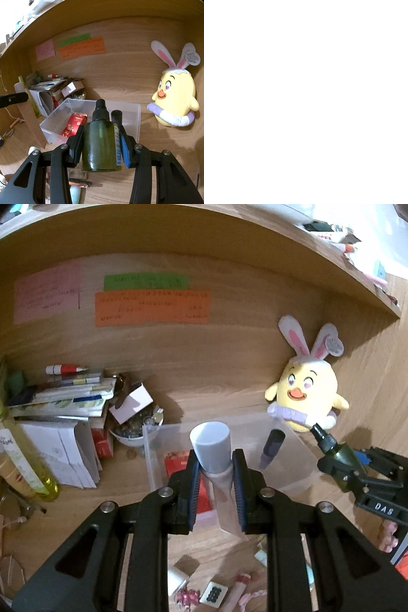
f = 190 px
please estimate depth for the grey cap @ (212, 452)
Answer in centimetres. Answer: 9.9
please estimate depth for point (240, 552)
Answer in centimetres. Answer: 21.3
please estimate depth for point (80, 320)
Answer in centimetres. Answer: 25.6
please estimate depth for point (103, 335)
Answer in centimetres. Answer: 29.0
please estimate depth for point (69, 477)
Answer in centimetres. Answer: 24.1
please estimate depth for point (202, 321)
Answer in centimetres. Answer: 33.9
